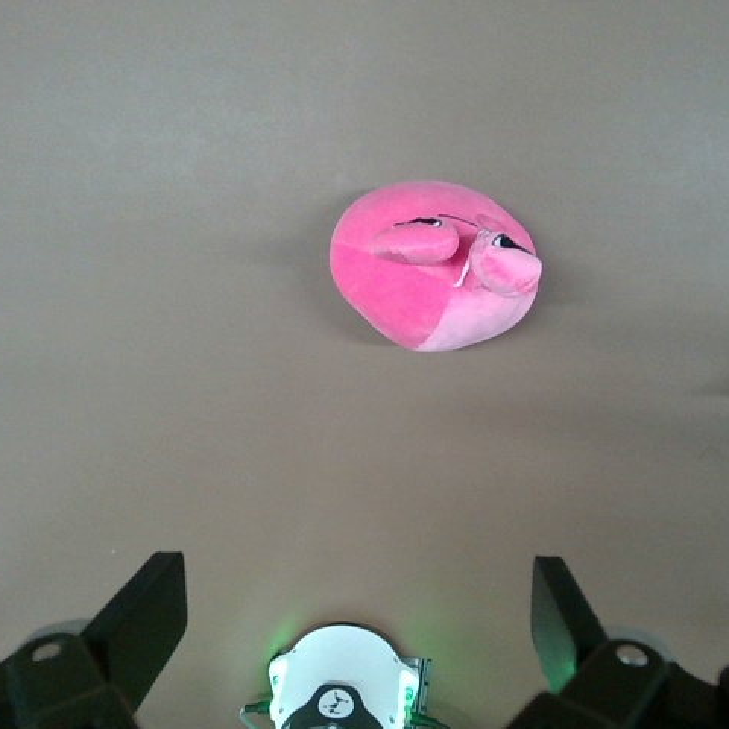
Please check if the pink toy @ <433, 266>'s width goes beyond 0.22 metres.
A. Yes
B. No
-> B
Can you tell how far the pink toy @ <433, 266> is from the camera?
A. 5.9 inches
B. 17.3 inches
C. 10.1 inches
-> B
